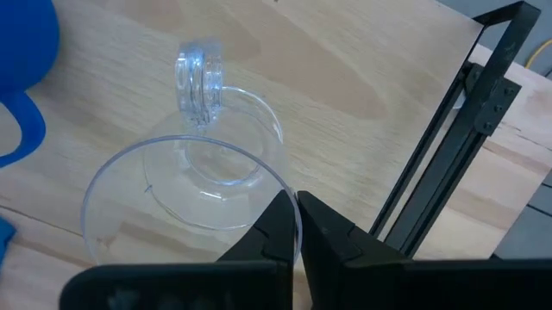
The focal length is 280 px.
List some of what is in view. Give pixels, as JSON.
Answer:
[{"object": "clear glass", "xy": [194, 185]}]

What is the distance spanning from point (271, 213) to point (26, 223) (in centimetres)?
42.3

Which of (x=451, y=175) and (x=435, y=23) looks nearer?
(x=435, y=23)

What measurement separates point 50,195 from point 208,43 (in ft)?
1.053

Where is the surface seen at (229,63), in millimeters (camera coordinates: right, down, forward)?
(-28, -56, 173)

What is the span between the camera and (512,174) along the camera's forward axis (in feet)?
1.151

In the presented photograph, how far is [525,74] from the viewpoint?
1.041ft

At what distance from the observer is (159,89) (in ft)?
0.576

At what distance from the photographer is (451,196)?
35.5 centimetres

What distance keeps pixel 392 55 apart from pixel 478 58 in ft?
0.602

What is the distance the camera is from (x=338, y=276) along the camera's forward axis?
6.4cm

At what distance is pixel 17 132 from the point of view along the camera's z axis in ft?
0.590

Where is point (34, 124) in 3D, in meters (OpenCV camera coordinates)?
(-0.133, -0.016, 0.154)

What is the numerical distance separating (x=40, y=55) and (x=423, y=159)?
0.241m

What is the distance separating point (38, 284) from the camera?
37.5cm

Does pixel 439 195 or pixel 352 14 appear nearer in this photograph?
pixel 352 14

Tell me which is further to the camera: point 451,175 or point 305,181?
point 451,175

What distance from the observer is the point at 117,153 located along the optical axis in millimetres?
182
